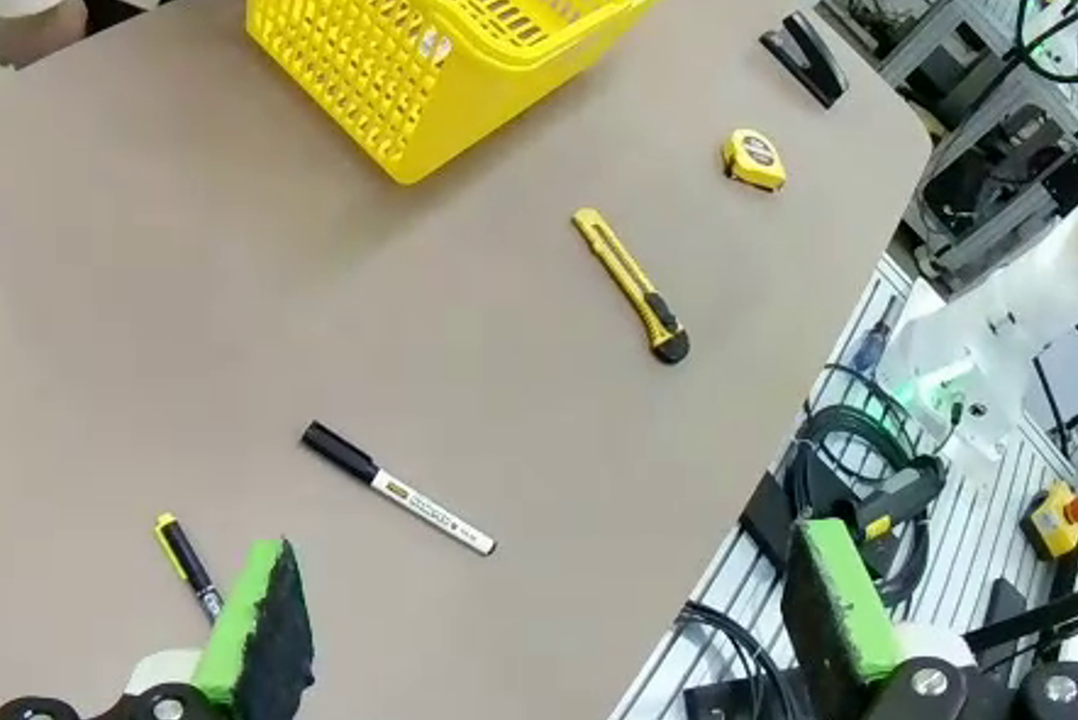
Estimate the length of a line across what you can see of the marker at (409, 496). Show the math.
Physical size ≈ 13.6 cm
Opposite edges: (306, 430), (490, 549)
Size in the image = √((490 - 306)² + (549 - 430)²) = 219 px
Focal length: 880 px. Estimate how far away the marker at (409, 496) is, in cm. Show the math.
Depth = focal length · physical size / size in the image = 880 · 13.6 / 219 = 54.6 cm
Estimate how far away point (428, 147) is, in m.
0.596
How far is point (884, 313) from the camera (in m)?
1.089
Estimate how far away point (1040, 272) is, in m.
0.888
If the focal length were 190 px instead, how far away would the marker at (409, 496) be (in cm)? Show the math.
Depth = focal length · physical size / size in the image = 190 · 13.6 / 219 = 11.8 cm
